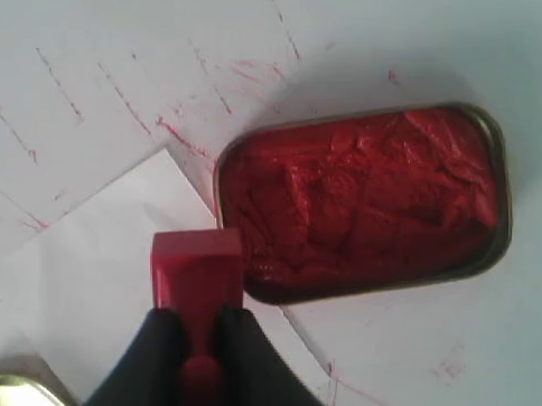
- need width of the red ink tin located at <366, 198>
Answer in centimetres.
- Probably around 8 cm.
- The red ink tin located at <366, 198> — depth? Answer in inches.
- It's 10 in away.
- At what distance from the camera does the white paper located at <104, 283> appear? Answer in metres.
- Estimated at 0.27 m.
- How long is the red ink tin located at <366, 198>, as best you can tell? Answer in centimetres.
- It measures roughly 13 cm.
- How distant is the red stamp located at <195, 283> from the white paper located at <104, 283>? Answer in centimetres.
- Around 16 cm.
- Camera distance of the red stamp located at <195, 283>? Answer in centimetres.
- 11 cm or so.
